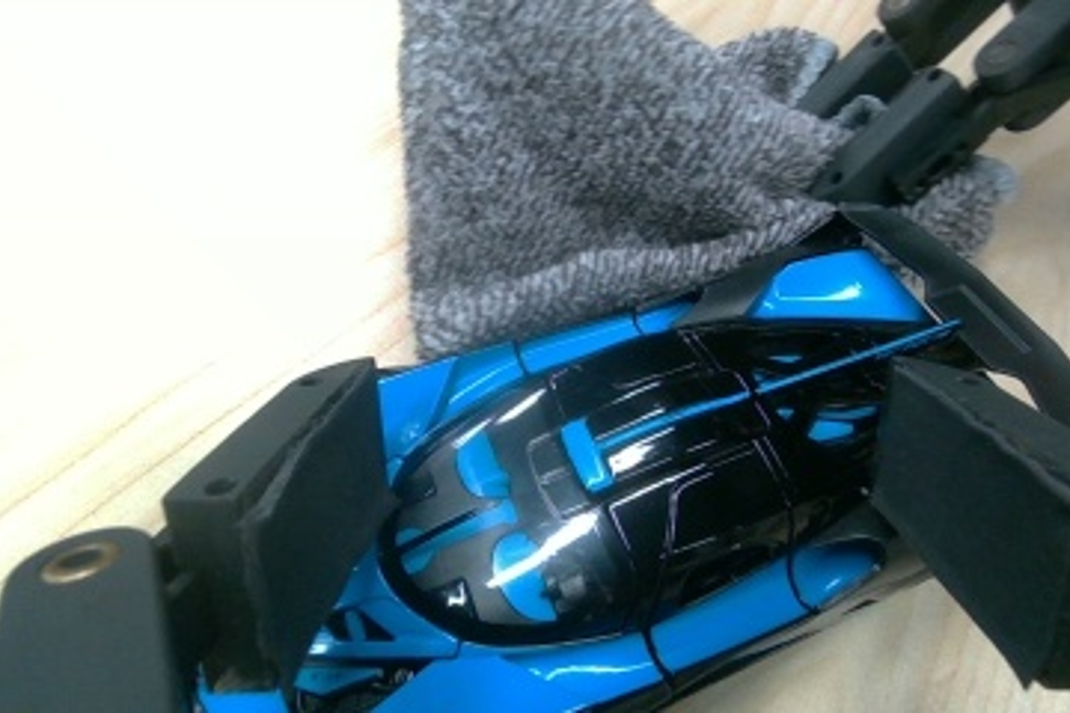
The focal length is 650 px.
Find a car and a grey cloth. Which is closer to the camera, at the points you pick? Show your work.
Car: pixel (634, 533), depth ≈ 9.1 cm
Grey cloth: pixel (616, 155), depth ≈ 13.2 cm
Depths: 9.1 < 13.2
Closer to the camera: car
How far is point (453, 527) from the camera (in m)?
0.098
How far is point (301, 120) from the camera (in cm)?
19.2
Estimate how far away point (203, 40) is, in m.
0.213
